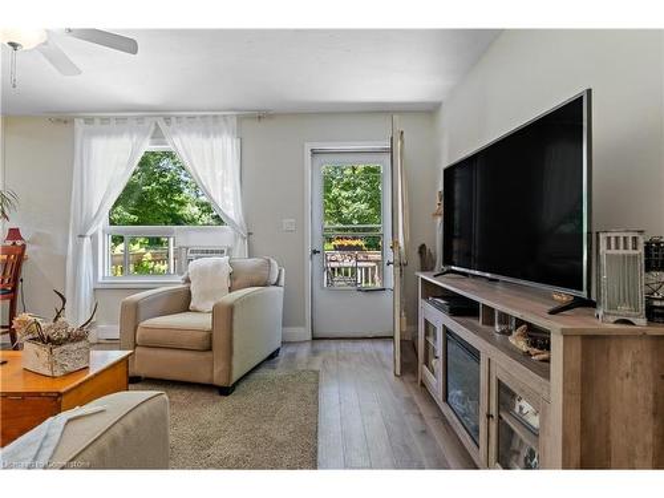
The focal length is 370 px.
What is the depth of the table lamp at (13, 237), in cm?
346.1
